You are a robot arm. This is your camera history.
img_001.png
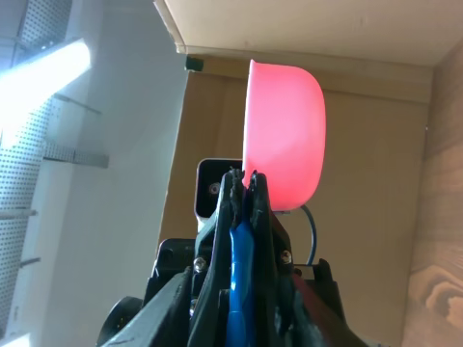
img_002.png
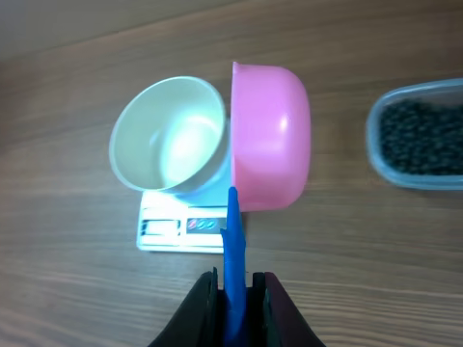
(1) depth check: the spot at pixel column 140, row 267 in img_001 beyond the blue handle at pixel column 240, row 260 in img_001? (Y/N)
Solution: Y.
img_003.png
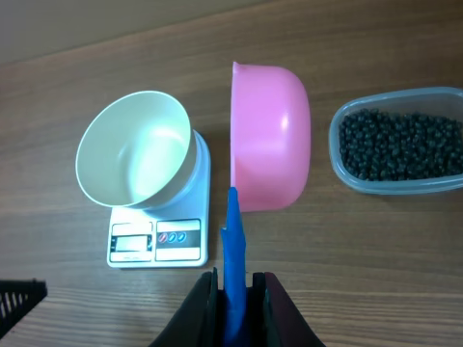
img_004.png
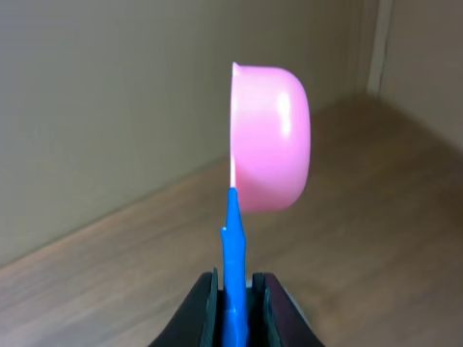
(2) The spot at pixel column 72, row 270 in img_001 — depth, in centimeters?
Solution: 217.6
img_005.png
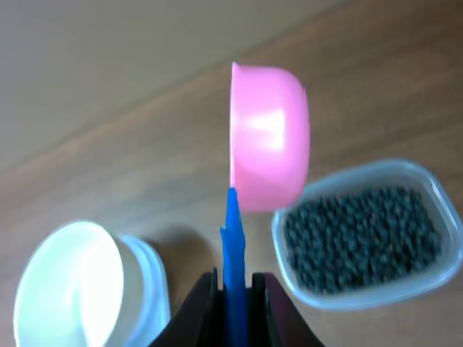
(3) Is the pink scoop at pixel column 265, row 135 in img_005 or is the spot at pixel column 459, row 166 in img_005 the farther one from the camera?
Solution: spot at pixel column 459, row 166 in img_005
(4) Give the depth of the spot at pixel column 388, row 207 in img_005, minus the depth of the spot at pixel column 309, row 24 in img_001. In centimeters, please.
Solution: -47.6
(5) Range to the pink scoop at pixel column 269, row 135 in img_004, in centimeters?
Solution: 13.2
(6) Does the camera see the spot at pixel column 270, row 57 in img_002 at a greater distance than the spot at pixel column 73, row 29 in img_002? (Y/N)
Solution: N.
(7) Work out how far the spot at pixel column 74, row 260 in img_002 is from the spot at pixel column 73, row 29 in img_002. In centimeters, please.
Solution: 52.2
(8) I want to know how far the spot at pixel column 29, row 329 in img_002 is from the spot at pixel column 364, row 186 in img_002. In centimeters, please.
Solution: 55.0
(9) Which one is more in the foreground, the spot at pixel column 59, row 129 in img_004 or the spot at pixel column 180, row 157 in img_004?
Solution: spot at pixel column 59, row 129 in img_004
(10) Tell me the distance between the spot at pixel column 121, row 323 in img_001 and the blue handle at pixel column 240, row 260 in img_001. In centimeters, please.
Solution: 17.5
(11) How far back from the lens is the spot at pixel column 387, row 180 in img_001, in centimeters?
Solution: 85.9
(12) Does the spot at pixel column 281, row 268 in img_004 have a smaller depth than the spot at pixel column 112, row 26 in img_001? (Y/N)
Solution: Y.
